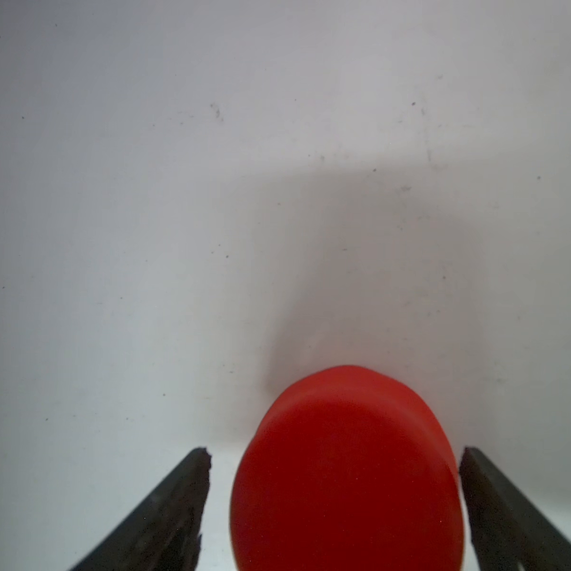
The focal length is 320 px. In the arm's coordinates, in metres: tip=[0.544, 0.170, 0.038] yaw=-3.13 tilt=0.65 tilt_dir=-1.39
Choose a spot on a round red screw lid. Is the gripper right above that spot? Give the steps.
Round red screw lid: at (348, 474)
Going straight down, the gripper lands at: (334, 465)
Error right in the picture ≈ 0.005 m
Error up in the picture ≈ 0.000 m
Picture right, in the arm's axes = (cos(yaw), sin(yaw)) = (cos(-3.13), sin(-3.13)) = (-1.000, -0.012)
Picture up, in the arm's axes = (-sin(yaw), cos(yaw)) = (0.012, -1.000)
Move = error right × picture right + error up × picture up = 0.005 × (-1.000, -0.012) + 0.000 × (0.012, -1.000) = (-0.005, 0.000) m
New position = tip + move = (0.544, 0.170) + (-0.005, 0.000) = (0.539, 0.170) m
Length of the move = √((-0.005)² + 0.000²) = 0.005 m
Lined up (within 0.02 m)? 0.005 < 0.02, so yes
